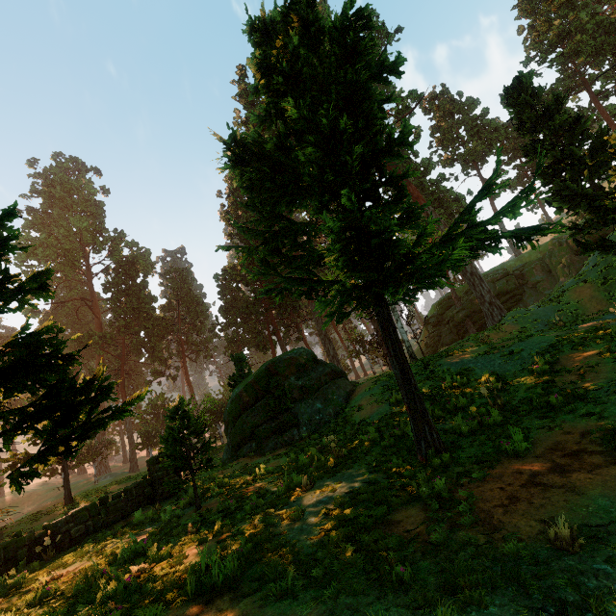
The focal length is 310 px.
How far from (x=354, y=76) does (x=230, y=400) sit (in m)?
16.8

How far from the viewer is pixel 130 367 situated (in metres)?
54.7

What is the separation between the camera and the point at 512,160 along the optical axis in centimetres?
5003

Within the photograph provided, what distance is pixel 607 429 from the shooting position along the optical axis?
6.25 metres

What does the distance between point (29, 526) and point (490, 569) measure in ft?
90.9

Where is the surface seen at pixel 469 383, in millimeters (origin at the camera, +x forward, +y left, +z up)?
(12023, -6294, -2949)

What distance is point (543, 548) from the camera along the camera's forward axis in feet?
11.5

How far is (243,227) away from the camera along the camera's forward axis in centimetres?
890

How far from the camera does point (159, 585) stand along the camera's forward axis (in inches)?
184

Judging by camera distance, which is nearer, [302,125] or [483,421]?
[302,125]

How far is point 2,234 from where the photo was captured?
4.22 metres

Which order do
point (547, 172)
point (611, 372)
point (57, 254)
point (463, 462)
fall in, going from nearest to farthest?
point (463, 462) → point (611, 372) → point (547, 172) → point (57, 254)

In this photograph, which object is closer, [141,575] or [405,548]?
[405,548]

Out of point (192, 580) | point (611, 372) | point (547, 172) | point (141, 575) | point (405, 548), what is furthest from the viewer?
point (547, 172)

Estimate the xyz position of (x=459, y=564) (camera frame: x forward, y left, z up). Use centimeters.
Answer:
(345, -170, -287)

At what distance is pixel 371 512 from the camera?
511 cm

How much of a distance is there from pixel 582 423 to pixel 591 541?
14.9 ft

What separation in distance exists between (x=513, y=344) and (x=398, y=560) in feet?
42.3

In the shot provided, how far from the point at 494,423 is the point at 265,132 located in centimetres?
3949

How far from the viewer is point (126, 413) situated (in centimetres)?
449

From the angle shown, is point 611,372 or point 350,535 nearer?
point 350,535

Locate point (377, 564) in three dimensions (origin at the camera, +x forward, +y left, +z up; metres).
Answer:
(3.84, -0.87, -3.20)

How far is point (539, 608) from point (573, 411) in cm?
651
